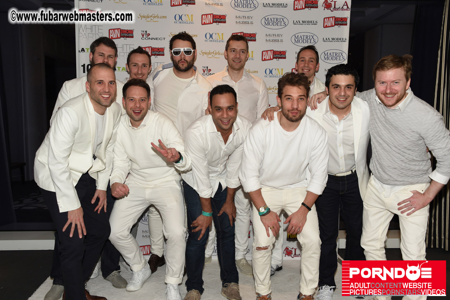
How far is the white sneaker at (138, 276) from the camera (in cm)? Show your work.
Edges: (147, 263), (127, 291)
Actual span across the line of sight ≈ 24.5 cm
Span in the image = √((147 - 127)² + (291 - 263)²) = 34 px
Focal length ≈ 440 px
Depth = focal length × actual span / span in the image = 440 × 24.5 / 34 = 317.1 cm
